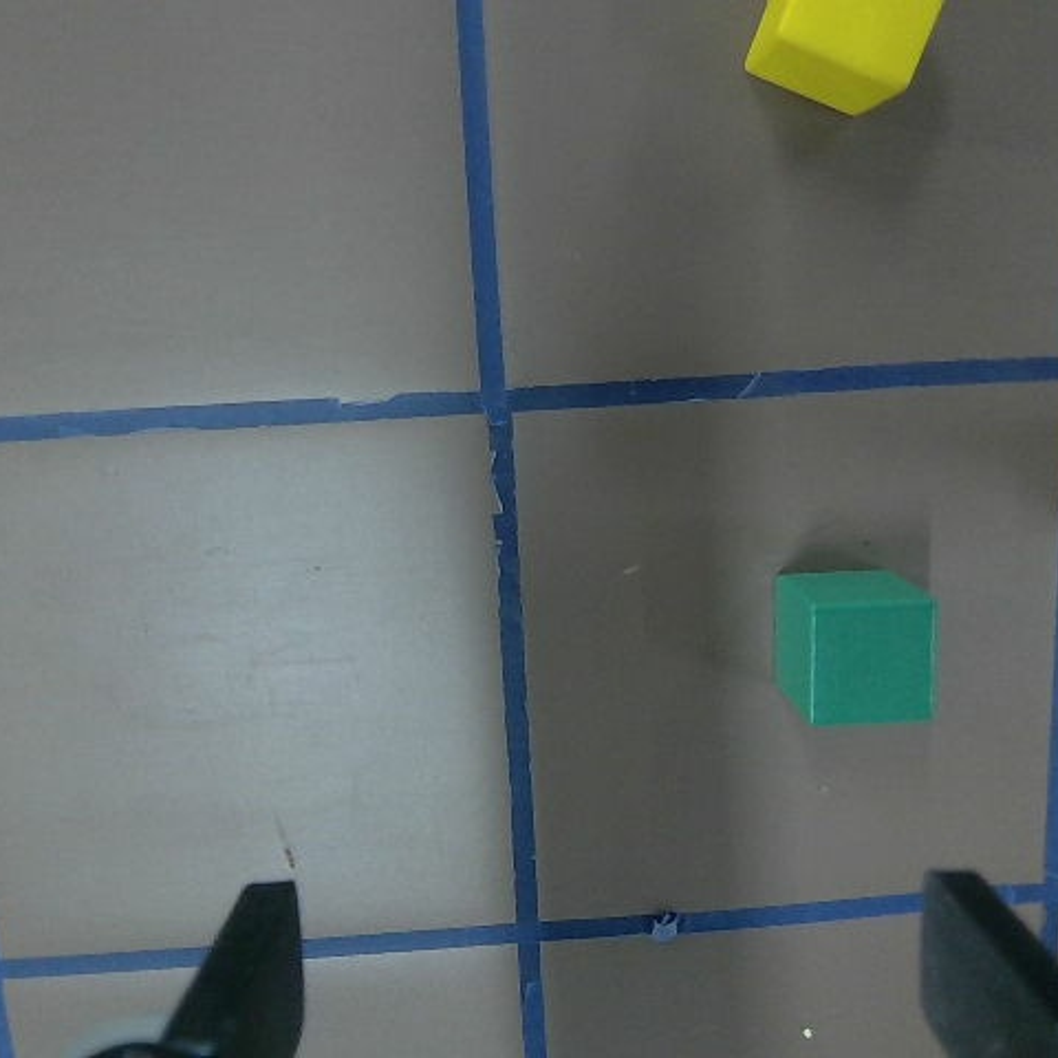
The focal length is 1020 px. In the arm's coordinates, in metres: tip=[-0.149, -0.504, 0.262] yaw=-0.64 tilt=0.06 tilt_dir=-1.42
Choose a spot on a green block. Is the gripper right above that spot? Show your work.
Green block: pixel (858, 629)
Spot straight below the gripper: (529, 569)
Gap right in the image ~ 0.122 m
Gap up in the image ~ -0.016 m
Image right, in the arm's axes = (cos(yaw), sin(yaw)) = (cos(-0.64), sin(-0.64)) = (0.802, -0.597)
Image up, in the arm's axes = (-sin(yaw), cos(yaw)) = (0.597, 0.802)
Move = gap right * image right + gap up * image up = 0.122 * (0.802, -0.597) + (-0.016) * (0.597, 0.802) = (0.088, -0.086) m
Goal = tip + move = (-0.149, -0.504) + (0.088, -0.086) = (-0.061, -0.590) m
Length of the move = sqrt(0.088**2 + (-0.086)**2) = 0.123 m
Lined up (within 0.02 m)? 0.123 >= 0.02, so no
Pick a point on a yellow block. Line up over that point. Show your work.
Yellow block: pixel (843, 54)
Spot straight below the gripper: (529, 569)
Gap right in the image ~ 0.107 m
Gap up in the image ~ 0.187 m
Image right, in the arm's axes = (cos(yaw), sin(yaw)) = (cos(-0.64), sin(-0.64)) = (0.802, -0.597)
Image up, in the arm's axes = (-sin(yaw), cos(yaw)) = (0.597, 0.802)
Move = gap right * image right + gap up * image up = 0.107 * (0.802, -0.597) + 0.187 * (0.597, 0.802) = (0.197, 0.086) m
Goal = tip + move = (-0.149, -0.504) + (0.197, 0.086) = (0.048, -0.418) m
Length of the move = sqrt(0.197**2 + 0.086**2) = 0.215 m
Lined up before the move (within 0.02 m)? 0.215 >= 0.02, so no
